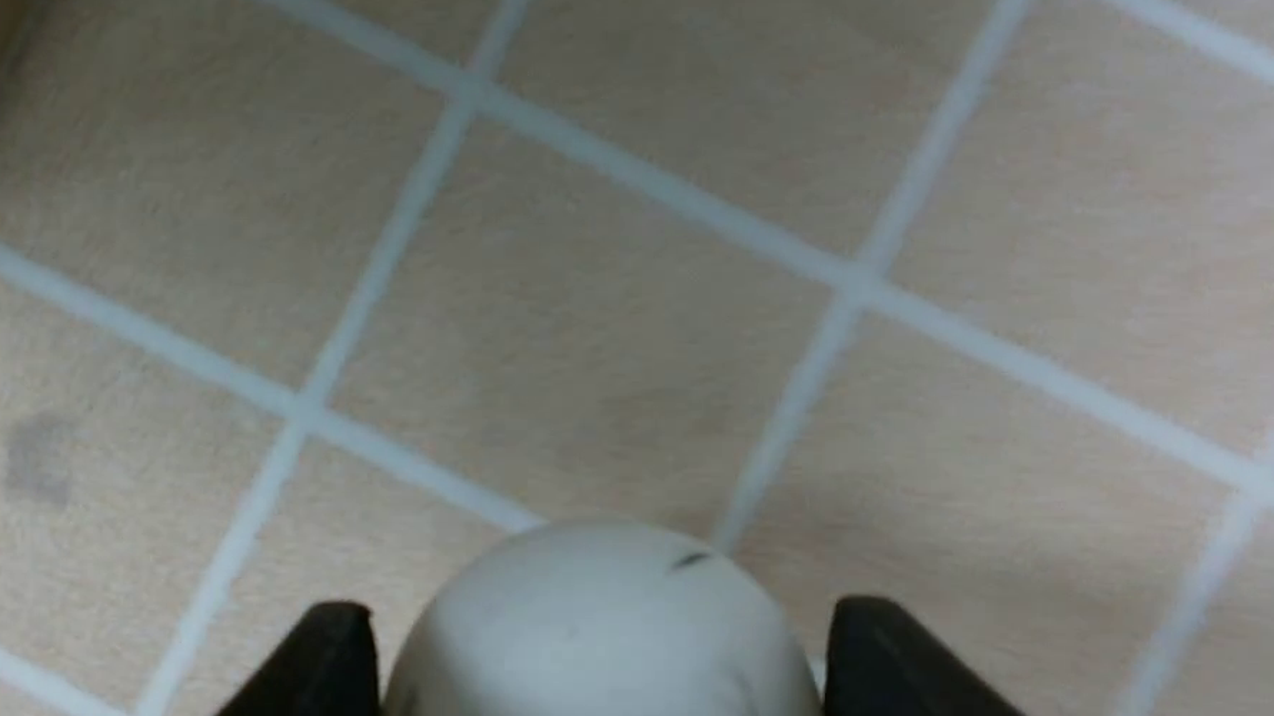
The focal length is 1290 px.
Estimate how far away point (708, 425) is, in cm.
14.4
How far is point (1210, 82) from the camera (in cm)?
14.1
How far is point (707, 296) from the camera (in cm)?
14.3
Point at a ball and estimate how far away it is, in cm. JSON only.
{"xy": [601, 708], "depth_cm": 9.8}
